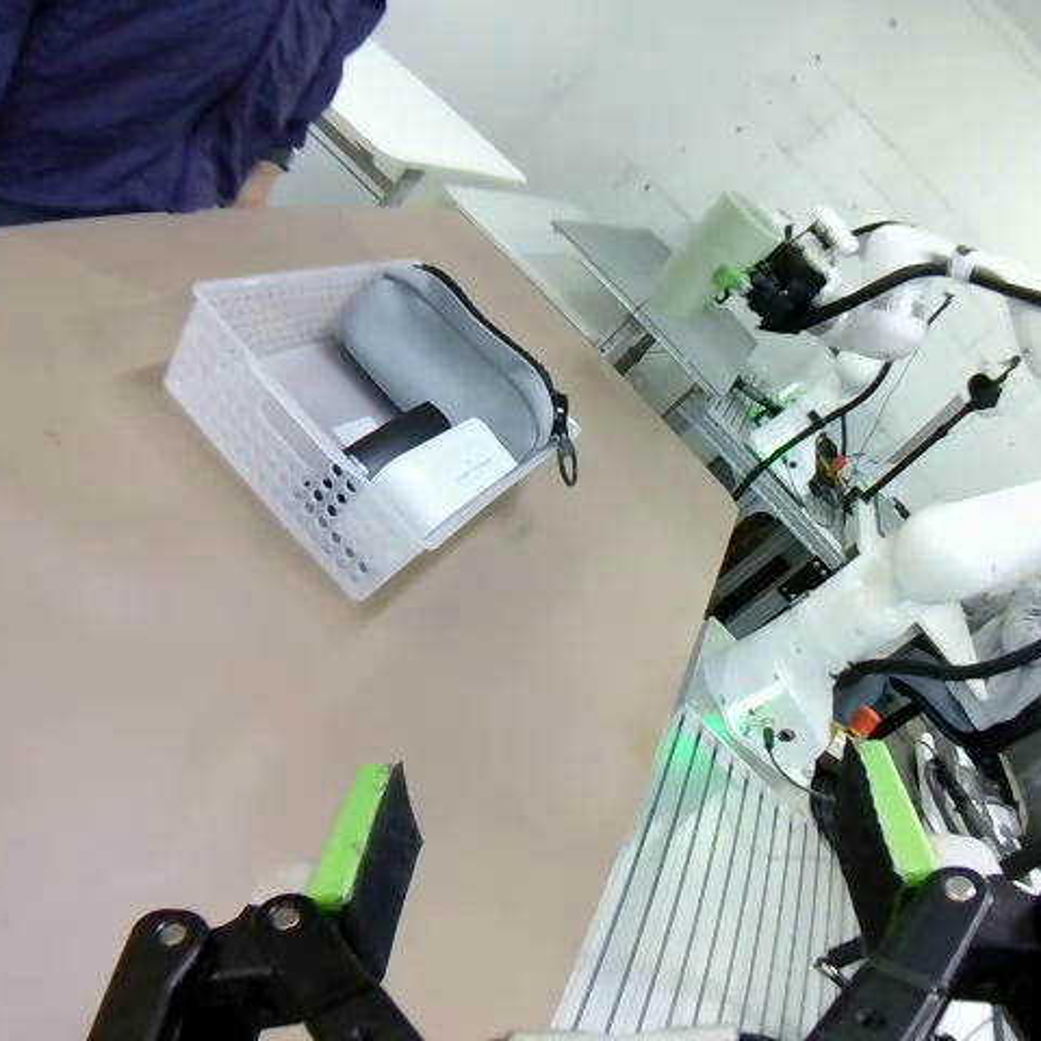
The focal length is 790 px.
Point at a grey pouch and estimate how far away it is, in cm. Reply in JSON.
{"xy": [413, 326], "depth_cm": 61.2}
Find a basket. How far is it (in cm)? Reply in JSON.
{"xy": [243, 380], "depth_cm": 42.6}
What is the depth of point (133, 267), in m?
0.502
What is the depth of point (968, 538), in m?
0.786
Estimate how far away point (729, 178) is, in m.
2.736
